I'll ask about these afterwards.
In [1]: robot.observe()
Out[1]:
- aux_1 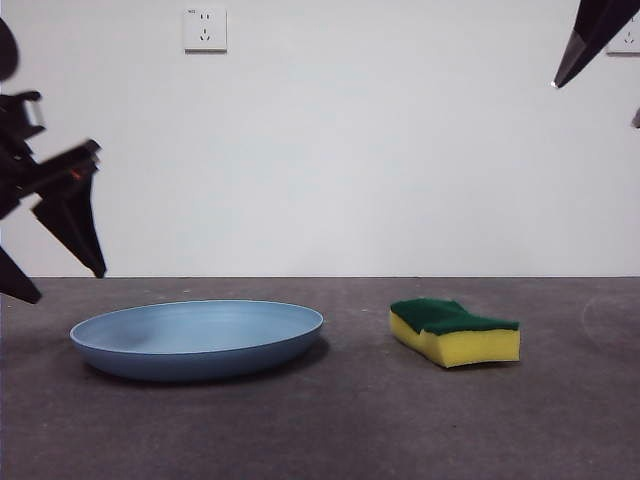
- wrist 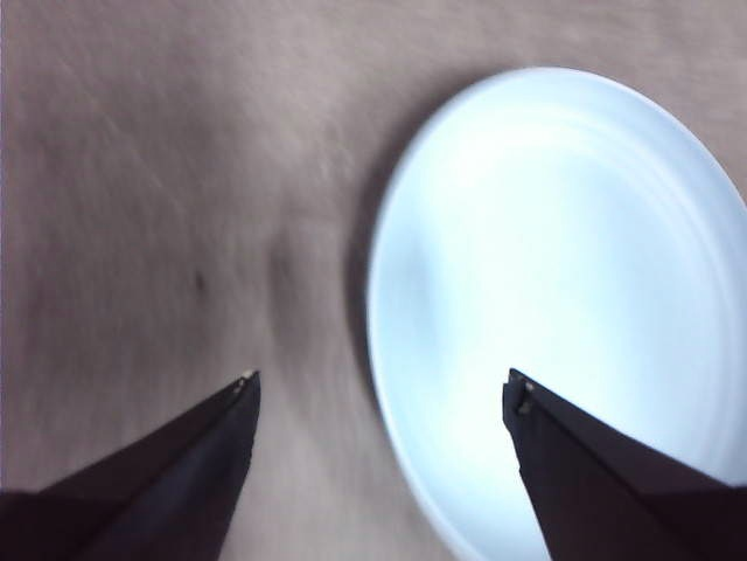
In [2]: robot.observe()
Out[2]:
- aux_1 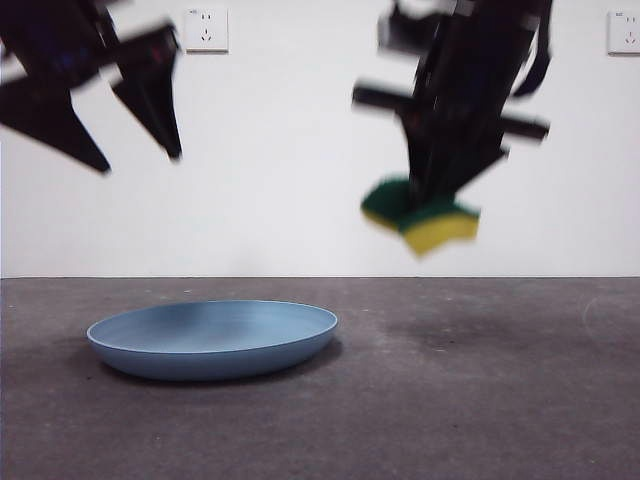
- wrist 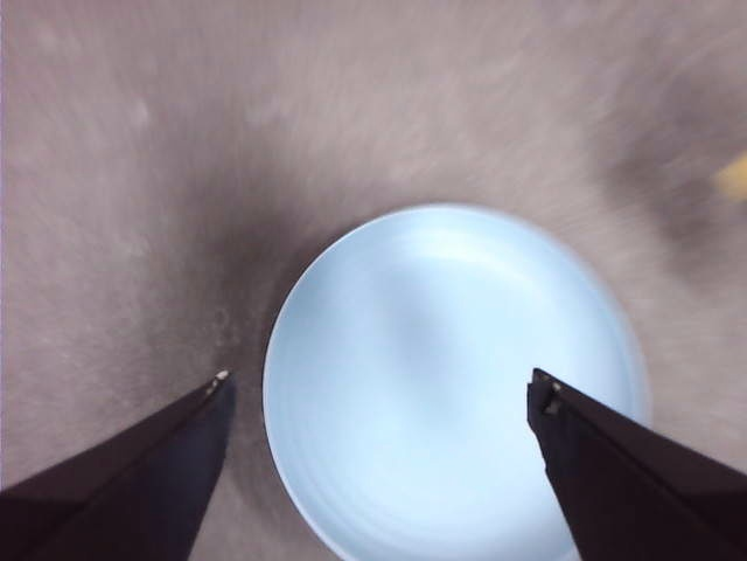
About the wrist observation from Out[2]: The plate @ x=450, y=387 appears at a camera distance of 29 centimetres.
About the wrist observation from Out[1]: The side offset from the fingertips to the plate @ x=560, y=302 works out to 7 centimetres to the right.
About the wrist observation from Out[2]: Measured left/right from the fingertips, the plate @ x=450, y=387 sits 4 centimetres to the right.
